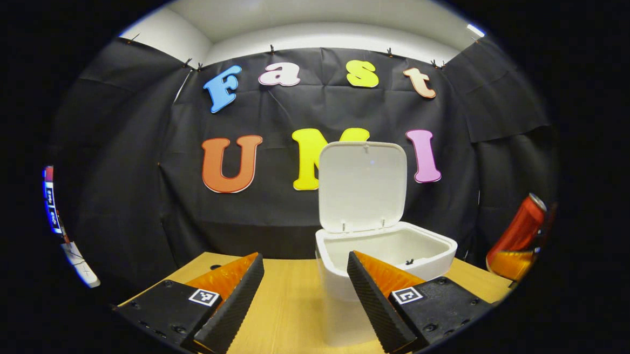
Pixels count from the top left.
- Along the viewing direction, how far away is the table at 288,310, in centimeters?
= 31.4
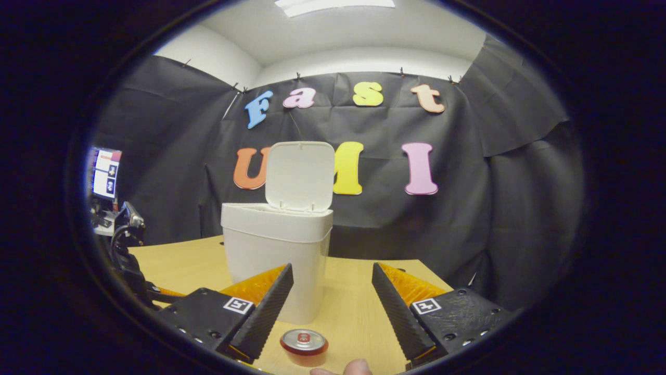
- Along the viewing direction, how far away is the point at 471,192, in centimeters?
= 60.9
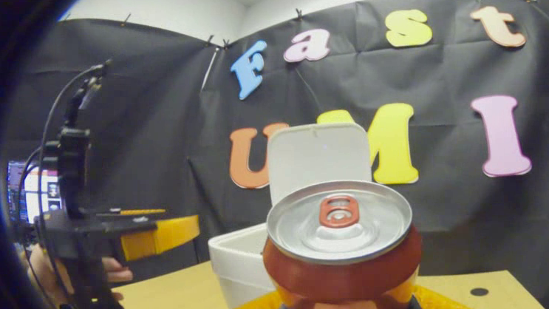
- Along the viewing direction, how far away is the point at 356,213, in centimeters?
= 8.5
